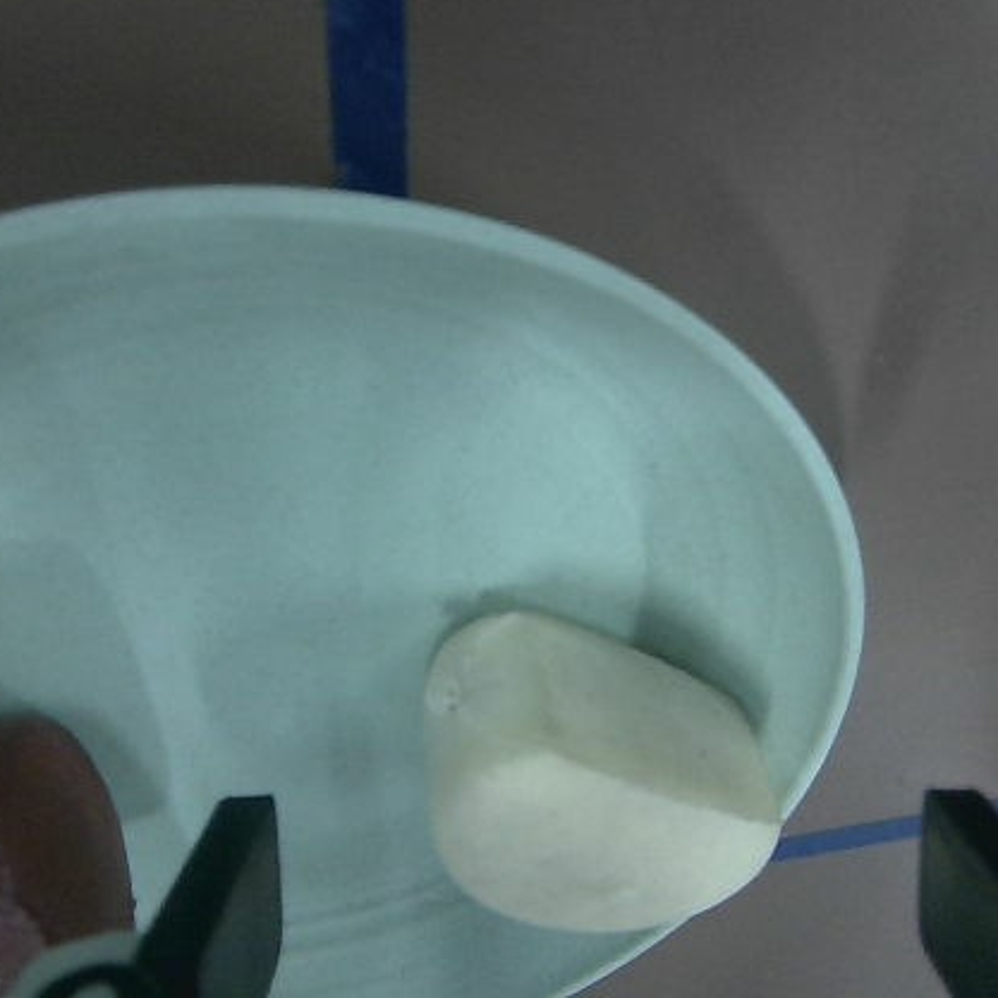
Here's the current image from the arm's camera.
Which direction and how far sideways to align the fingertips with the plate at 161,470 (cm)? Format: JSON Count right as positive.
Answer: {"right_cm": -6.3}
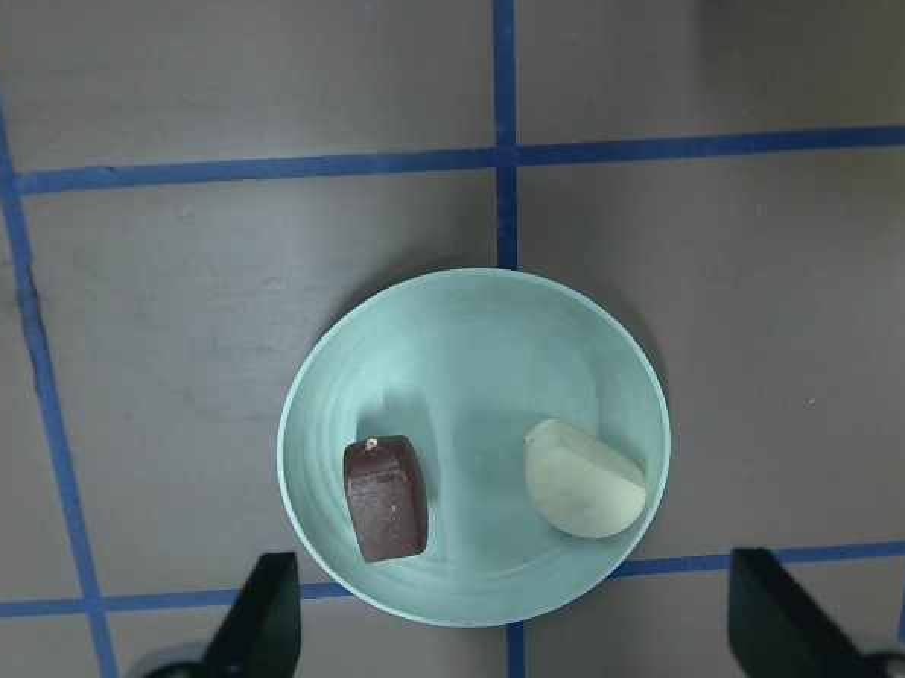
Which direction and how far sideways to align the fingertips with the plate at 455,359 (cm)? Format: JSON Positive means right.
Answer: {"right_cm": -1.3}
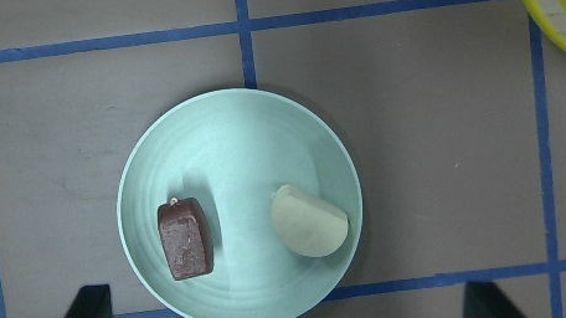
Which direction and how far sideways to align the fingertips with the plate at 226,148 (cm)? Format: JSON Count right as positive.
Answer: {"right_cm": -2.6}
